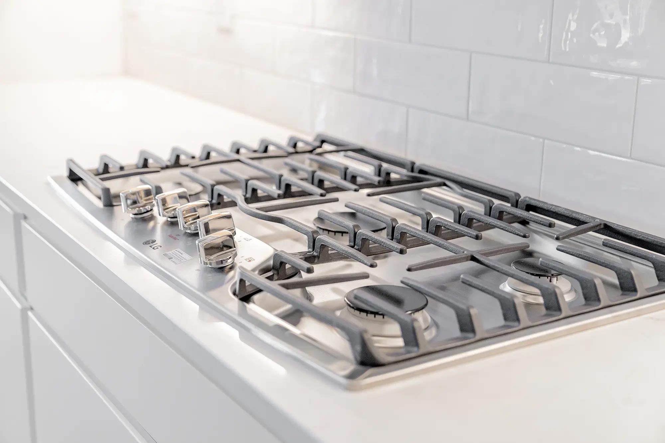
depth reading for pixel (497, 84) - 1.520 m.
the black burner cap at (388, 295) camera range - 1.134 m.
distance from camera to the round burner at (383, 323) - 1.101 m.
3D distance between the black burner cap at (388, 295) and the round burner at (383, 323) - 0.042 m.
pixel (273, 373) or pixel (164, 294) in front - Pixel (273, 373).
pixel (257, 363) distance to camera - 1.042 m.
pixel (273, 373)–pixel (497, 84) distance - 0.649 m.
